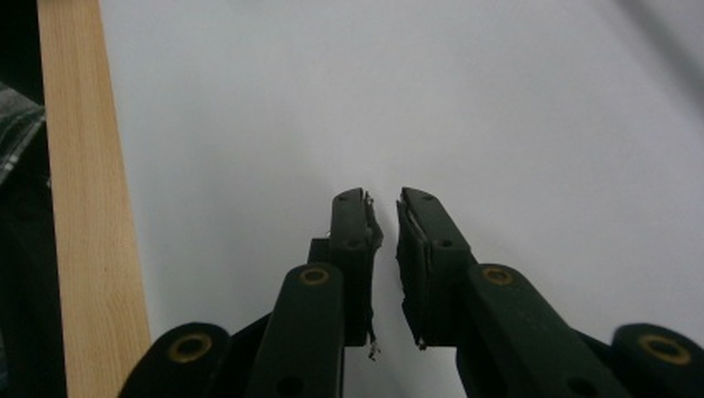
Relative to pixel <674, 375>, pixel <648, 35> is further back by 0.094 m.
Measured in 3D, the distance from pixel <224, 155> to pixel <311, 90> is 0.046 m.
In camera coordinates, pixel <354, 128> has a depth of 0.147 m.
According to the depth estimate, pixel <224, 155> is 0.151 m from the camera.
